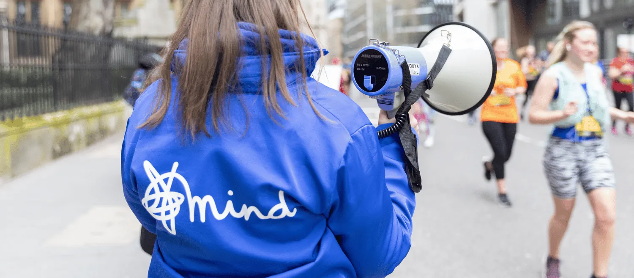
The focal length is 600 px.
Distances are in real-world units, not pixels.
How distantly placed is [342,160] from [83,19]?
13843 millimetres

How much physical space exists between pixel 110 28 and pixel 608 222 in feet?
41.7

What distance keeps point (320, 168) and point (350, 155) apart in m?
0.07

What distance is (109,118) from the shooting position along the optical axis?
11.5 meters

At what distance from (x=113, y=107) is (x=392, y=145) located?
36.6 feet

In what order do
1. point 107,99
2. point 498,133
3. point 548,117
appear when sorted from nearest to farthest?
point 548,117, point 498,133, point 107,99

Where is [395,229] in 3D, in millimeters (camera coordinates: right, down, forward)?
(192, 220, 1464)

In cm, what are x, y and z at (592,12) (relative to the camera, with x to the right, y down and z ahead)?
(1277, -583, 2777)

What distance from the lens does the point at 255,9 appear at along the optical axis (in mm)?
1300

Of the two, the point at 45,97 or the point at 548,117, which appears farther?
the point at 45,97

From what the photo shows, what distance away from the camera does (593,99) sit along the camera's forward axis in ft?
12.5

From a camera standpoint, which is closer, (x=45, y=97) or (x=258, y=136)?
(x=258, y=136)

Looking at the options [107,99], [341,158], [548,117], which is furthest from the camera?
[107,99]

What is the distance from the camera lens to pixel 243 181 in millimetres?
1266

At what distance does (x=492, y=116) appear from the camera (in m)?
6.38

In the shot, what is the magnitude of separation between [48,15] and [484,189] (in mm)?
31174

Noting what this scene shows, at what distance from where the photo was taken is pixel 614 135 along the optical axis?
11328mm

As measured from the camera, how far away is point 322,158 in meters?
1.27

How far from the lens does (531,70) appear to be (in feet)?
49.6

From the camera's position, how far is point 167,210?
133 cm

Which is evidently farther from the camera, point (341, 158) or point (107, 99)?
point (107, 99)

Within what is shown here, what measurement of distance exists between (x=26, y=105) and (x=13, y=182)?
4.82ft

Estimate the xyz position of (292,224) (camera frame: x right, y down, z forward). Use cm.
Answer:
(-5, 19, 132)
